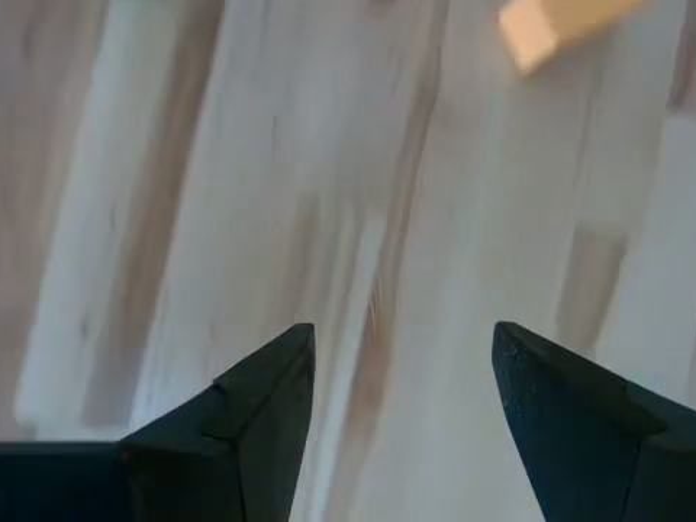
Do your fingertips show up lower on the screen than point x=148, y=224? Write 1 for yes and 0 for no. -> 1
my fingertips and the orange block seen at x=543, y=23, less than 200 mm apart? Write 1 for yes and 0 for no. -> 1
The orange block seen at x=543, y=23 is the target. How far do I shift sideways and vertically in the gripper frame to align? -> 67 mm right, then 85 mm up
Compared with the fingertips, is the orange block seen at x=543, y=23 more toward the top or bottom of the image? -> top
